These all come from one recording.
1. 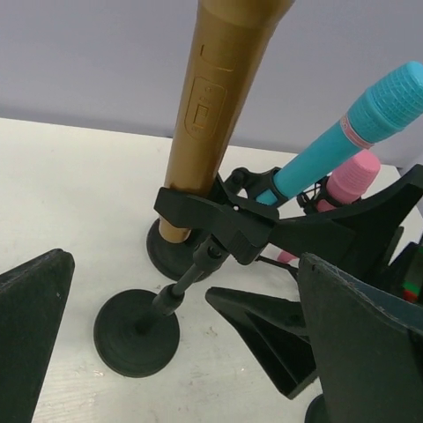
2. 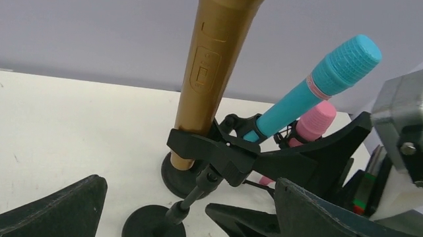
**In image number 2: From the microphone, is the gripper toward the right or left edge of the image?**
left

